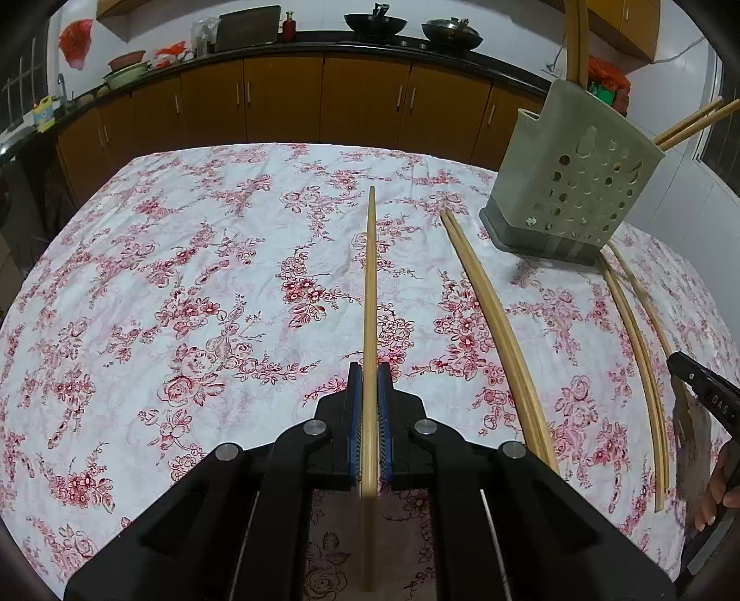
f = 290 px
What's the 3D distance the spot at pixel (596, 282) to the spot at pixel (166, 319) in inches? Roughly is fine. 14in.
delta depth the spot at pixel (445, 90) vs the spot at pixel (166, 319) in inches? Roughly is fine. 34in.
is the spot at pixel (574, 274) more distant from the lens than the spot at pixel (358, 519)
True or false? True.
